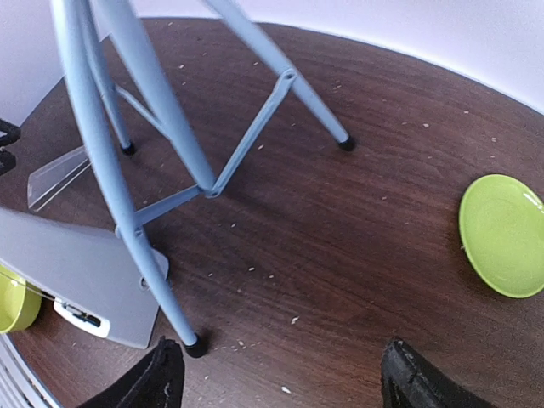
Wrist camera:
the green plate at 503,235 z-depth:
26.1 centimetres
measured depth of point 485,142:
32.8 centimetres
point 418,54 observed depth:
42.5 centimetres
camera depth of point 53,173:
38.1 centimetres
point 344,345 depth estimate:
24.1 centimetres
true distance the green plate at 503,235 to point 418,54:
34.3 centimetres
